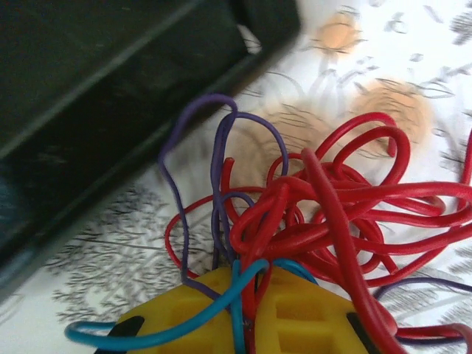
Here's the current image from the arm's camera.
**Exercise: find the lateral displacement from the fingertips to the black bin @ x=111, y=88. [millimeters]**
30 left

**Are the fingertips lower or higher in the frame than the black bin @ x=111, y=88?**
lower

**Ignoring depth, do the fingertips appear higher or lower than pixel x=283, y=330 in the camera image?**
higher

